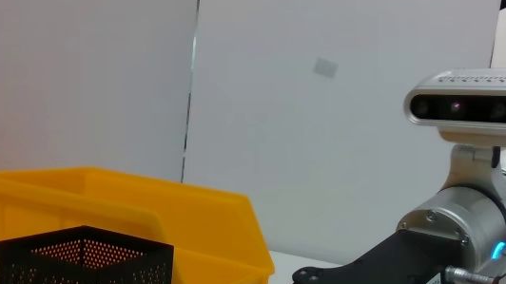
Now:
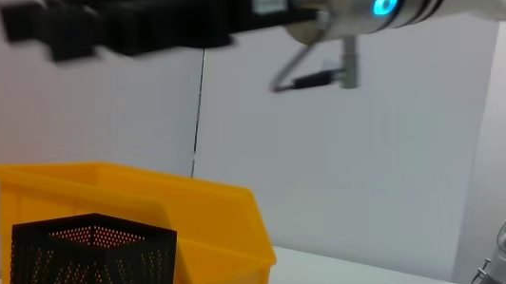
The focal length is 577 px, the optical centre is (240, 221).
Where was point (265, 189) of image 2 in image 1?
[259, 192]
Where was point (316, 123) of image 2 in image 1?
[310, 124]
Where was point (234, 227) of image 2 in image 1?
[230, 236]
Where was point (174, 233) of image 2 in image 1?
[170, 247]
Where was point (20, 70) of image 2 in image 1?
[3, 72]
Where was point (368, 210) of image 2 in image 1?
[364, 214]
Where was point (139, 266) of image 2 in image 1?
out of view
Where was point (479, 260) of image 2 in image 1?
hidden
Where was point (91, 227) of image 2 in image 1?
[81, 240]
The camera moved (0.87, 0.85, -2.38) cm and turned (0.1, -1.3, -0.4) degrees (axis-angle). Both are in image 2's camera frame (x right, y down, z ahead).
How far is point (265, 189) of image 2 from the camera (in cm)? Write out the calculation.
Same point in image 1: (259, 192)
Lens distortion: small
With the camera's turn undone = (259, 192) rotated by (-0.1, 1.3, 0.4) degrees = (272, 193)
Parallax in x = 272 - 265 = 7 px, too small to triangulate
Estimated depth: about 87.0 cm
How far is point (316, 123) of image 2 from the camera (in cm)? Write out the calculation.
Same point in image 1: (310, 124)
Lens distortion: small
With the camera's turn undone = (310, 124) rotated by (-0.1, 1.3, 0.4) degrees = (324, 125)
Parallax in x = 324 - 316 = 8 px, too small to triangulate
Estimated depth: about 83.0 cm
